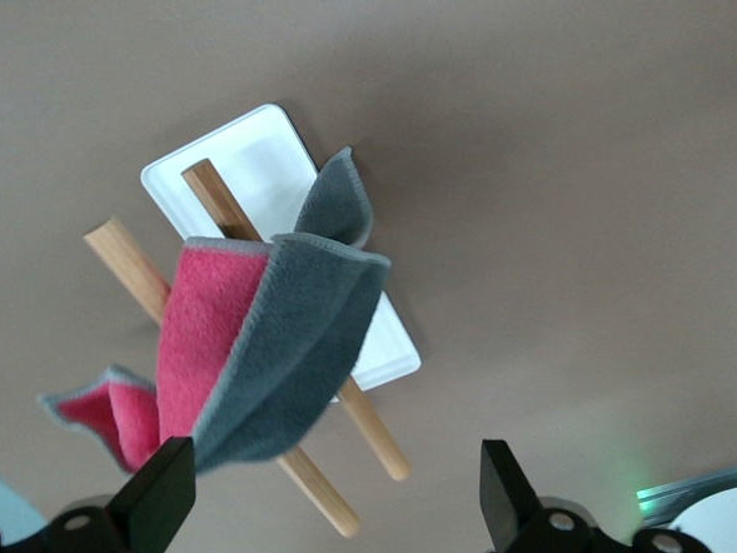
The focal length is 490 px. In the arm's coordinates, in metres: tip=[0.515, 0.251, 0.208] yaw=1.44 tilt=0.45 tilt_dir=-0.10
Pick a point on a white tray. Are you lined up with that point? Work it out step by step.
White tray: pixel (257, 150)
Spot straight below the gripper: (345, 296)
Error right in the image: about -0.059 m
Error up in the image: about 0.042 m
Image right, in the arm's axes = (cos(yaw), sin(yaw)) = (cos(1.44), sin(1.44)) = (0.130, 0.991)
Image up, in the arm's axes = (-sin(yaw), cos(yaw)) = (-0.991, 0.130)
Move = error right * image right + error up * image up = -0.059 * (0.130, 0.991) + 0.042 * (-0.991, 0.130) = (-0.049, -0.053) m
New position = tip + move = (0.515, 0.251) + (-0.049, -0.053) = (0.466, 0.198) m
Length of the move = sqrt((-0.049)^2 + (-0.053)^2) = 0.072 m
Lined up (within 0.02 m)? 0.072 >= 0.02, so no
